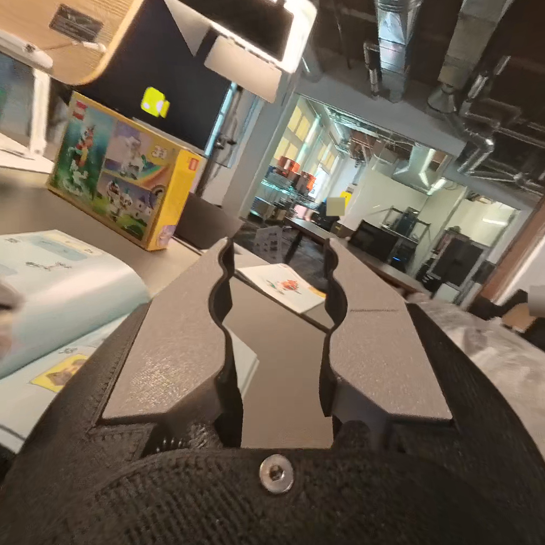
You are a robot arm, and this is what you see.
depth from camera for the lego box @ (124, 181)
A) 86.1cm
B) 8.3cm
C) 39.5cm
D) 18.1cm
C

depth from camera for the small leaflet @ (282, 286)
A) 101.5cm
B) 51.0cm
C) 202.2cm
B

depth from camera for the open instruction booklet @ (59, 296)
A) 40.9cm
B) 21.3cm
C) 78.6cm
B

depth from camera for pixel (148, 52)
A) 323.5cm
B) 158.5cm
B

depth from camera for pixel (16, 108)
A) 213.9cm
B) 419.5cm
A

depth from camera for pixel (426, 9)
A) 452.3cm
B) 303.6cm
B

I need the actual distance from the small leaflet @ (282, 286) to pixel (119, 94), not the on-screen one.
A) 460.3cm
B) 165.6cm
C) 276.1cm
B

